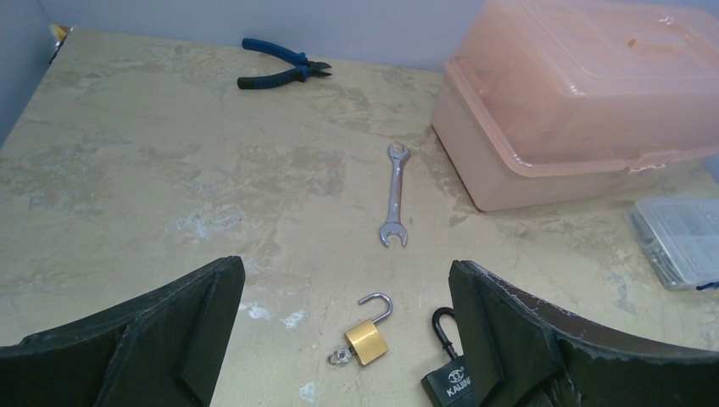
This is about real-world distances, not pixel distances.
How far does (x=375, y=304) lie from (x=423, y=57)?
0.467 meters

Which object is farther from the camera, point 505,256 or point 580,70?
point 505,256

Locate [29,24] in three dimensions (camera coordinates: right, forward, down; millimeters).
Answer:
(-466, 502, -253)

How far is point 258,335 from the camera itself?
356 millimetres

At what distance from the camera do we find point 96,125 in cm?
45.3

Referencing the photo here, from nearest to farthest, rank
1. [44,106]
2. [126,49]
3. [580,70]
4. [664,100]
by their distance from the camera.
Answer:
1. [580,70]
2. [664,100]
3. [44,106]
4. [126,49]

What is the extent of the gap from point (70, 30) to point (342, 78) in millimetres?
412

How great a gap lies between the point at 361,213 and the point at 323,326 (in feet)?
0.492

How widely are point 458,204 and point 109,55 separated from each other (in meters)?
0.548

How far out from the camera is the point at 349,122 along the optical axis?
551mm

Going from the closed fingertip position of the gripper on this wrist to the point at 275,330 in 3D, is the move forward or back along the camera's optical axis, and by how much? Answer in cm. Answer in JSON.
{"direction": "forward", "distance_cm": 21.4}

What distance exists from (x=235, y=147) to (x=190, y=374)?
0.417m

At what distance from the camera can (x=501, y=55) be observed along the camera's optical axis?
0.410 m

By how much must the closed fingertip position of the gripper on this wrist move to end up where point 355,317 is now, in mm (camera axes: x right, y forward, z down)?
(-2, 238, 93)

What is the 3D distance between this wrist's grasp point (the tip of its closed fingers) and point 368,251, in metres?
0.288

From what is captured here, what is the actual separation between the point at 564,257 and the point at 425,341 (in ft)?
0.803

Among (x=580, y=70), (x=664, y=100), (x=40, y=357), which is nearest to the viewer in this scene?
(x=40, y=357)

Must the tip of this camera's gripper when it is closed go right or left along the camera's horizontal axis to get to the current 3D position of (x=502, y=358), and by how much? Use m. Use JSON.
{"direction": "right", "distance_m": 0.044}

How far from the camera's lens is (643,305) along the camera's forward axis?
0.476m

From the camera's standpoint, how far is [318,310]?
38.2 cm

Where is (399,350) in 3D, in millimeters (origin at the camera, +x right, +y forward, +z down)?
(36, 377, 149)

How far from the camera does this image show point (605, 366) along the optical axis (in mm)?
55

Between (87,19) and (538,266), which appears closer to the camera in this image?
(538,266)

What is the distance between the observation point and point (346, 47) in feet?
2.052

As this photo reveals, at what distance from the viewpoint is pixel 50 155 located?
1.367 ft

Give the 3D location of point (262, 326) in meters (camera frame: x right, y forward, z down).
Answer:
(-0.103, 0.362, 0.119)

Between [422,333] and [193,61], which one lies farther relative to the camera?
[193,61]
